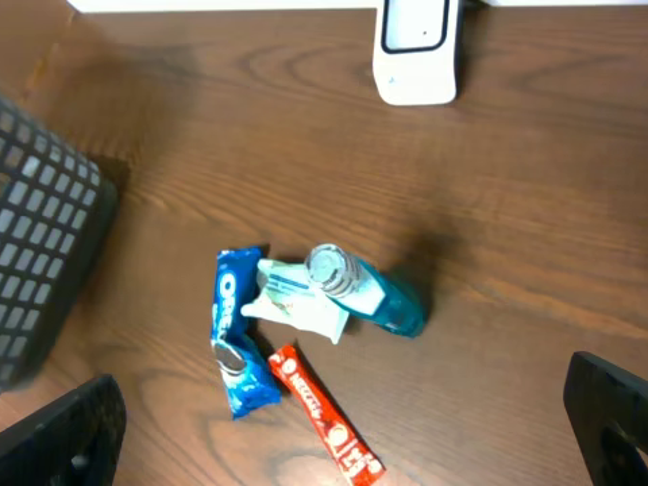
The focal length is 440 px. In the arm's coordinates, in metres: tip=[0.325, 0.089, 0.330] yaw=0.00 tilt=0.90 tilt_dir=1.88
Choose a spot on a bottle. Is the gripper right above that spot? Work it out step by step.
Bottle: pixel (370, 296)
Spot straight below the gripper: (472, 425)
Gap right in the picture: about -0.049 m
Gap up in the picture: about 0.085 m
Picture right, in the arm's axes = (cos(yaw), sin(yaw)) = (cos(0.00), sin(0.00)) = (1.000, 0.000)
Picture up, in the arm's axes = (-sin(yaw), cos(yaw)) = (0.000, 1.000)
Move = gap right * picture right + gap up * picture up = -0.049 * (1.000, 0.000) + 0.085 * (0.000, 1.000) = (-0.049, 0.085) m
New position = tip + move = (0.325, 0.089) + (-0.049, 0.085) = (0.276, 0.174) m
Distance to move = sqrt((-0.049)^2 + 0.085^2) = 0.098 m
Lined up (within 0.02 m)? 0.098 >= 0.02, so no
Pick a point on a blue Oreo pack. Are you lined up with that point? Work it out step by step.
Blue Oreo pack: pixel (247, 378)
Spot straight below the gripper: (472, 425)
Gap right in the picture: about -0.215 m
Gap up in the picture: about 0.045 m
Picture right, in the arm's axes = (cos(yaw), sin(yaw)) = (cos(0.00), sin(0.00)) = (1.000, 0.000)
Picture up, in the arm's axes = (-sin(yaw), cos(yaw)) = (0.000, 1.000)
Move = gap right * picture right + gap up * picture up = -0.215 * (1.000, 0.000) + 0.045 * (0.000, 1.000) = (-0.215, 0.045) m
New position = tip + move = (0.325, 0.089) + (-0.215, 0.045) = (0.110, 0.134) m
Distance to move = sqrt((-0.215)^2 + 0.045^2) = 0.220 m
Lined up (within 0.02 m)? 0.220 >= 0.02, so no
